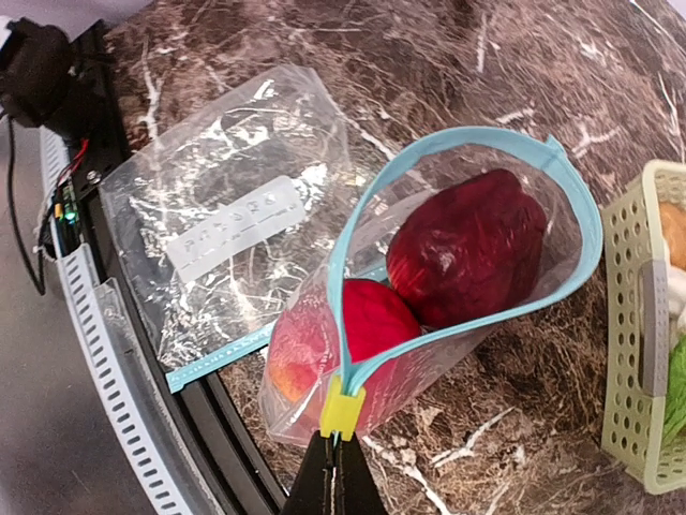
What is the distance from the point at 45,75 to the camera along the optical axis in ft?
0.739

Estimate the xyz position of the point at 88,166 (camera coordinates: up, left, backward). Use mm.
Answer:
(96, 258, -321)

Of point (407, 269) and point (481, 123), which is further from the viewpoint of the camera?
point (481, 123)

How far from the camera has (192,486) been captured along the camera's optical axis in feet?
0.817

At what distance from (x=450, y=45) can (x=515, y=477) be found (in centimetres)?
37.1

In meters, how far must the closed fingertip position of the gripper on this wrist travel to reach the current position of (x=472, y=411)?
0.181

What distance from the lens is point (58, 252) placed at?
316mm

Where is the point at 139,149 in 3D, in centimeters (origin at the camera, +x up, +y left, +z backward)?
(10.8, 19.2, -32.1)

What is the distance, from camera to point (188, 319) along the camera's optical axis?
27.7 centimetres

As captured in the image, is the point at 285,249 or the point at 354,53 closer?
the point at 285,249

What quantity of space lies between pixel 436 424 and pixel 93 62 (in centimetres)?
54.7

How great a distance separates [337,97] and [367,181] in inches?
3.39

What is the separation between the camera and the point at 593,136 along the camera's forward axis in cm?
25.6

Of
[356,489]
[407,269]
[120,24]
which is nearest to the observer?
[356,489]

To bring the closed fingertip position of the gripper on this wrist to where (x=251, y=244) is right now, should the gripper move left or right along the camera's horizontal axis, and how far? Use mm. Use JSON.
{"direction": "left", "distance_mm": 64}

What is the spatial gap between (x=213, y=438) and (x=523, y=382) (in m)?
0.239

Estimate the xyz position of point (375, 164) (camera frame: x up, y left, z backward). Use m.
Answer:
(0.073, -0.033, -0.280)

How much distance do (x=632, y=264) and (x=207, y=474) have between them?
0.355 metres

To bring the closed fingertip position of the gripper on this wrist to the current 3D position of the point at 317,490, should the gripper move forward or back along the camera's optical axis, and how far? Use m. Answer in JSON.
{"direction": "back", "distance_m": 0.030}

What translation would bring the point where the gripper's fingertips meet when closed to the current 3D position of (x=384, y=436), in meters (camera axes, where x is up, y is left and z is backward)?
(-0.075, -0.036, -0.146)

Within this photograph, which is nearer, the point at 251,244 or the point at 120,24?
the point at 251,244

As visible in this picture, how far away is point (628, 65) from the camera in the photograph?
26.2 cm

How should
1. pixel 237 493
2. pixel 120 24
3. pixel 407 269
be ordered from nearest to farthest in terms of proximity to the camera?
pixel 407 269 < pixel 237 493 < pixel 120 24

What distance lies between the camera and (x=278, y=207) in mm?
284

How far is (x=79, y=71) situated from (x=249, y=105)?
0.281 meters

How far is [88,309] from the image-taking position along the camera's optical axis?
0.965ft

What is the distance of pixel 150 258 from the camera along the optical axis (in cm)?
29.4
